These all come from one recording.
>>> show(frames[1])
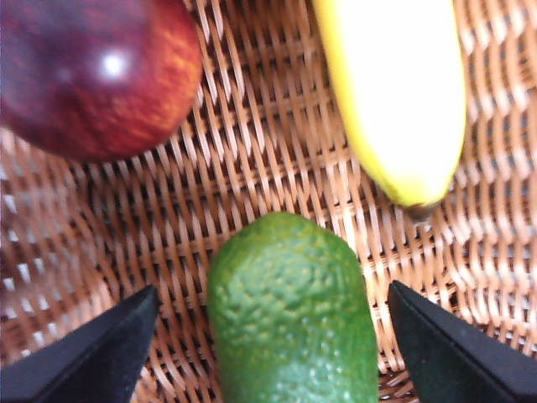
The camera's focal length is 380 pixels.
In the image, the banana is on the right.
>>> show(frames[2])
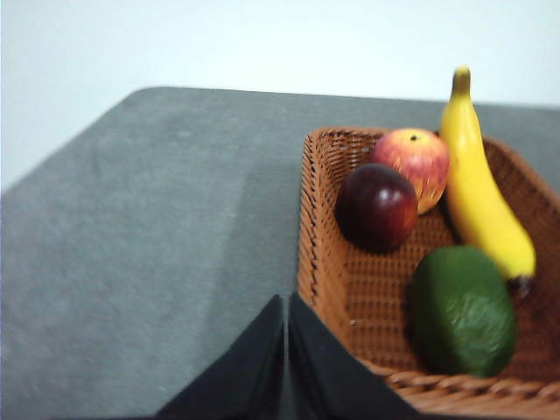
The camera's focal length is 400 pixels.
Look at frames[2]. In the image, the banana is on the right.
